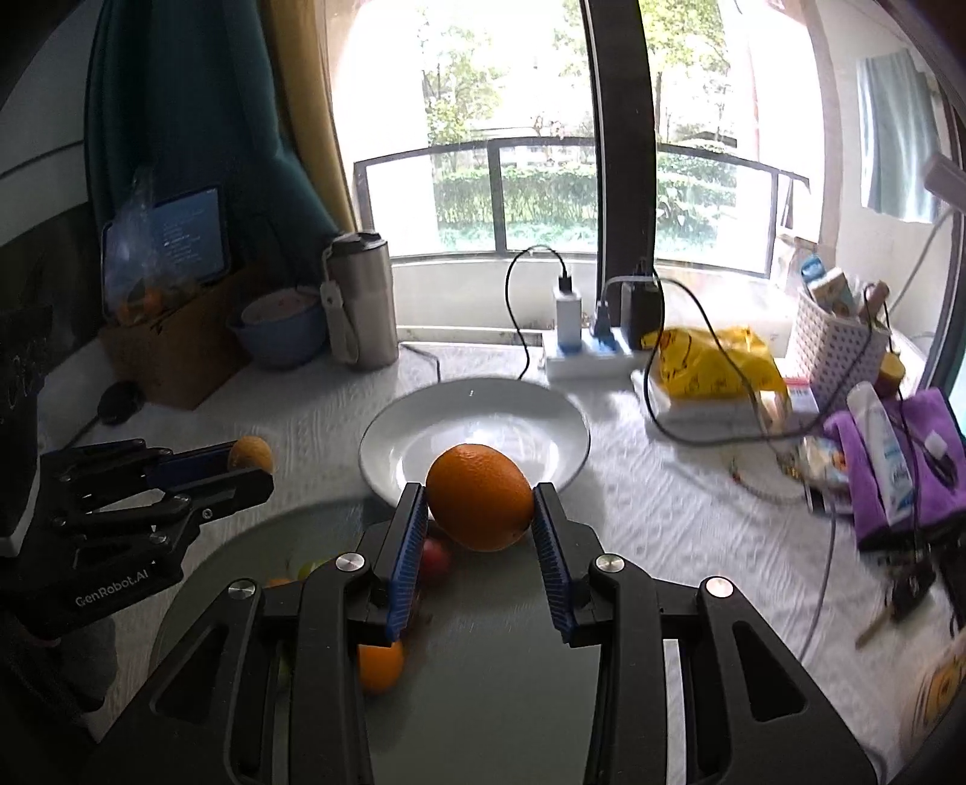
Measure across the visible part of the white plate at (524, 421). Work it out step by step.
Actual size ≈ 18.1 cm
Opposite edges: (360, 448), (587, 427)
Size in pixels = √((587 − 360)² + (448 − 427)²) = 228 px
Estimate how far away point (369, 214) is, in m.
1.854
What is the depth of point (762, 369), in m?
0.271
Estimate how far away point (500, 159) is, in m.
1.574
